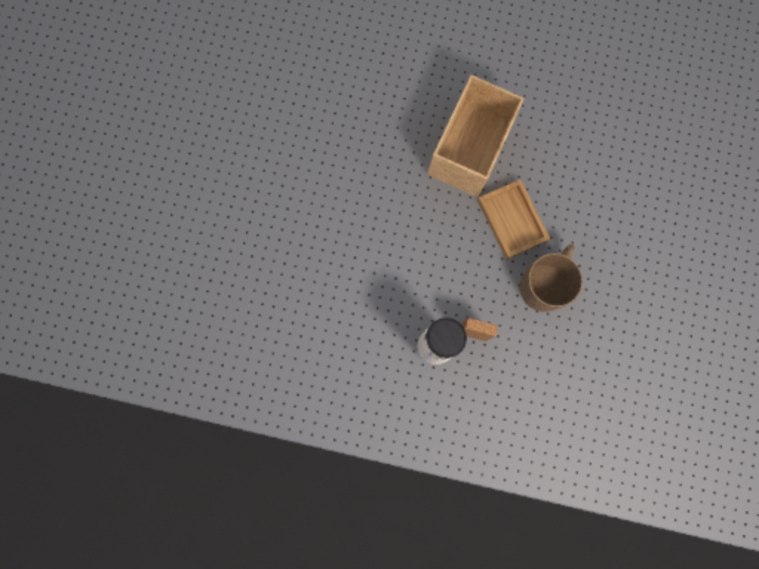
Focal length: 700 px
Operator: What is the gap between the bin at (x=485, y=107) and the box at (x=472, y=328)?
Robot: Around 19.9 centimeters.
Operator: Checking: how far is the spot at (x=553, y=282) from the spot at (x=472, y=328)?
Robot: Around 17.5 centimeters.
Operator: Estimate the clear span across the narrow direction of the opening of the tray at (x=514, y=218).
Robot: Around 5.7 centimeters.
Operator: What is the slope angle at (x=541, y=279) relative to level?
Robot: Around 0°.
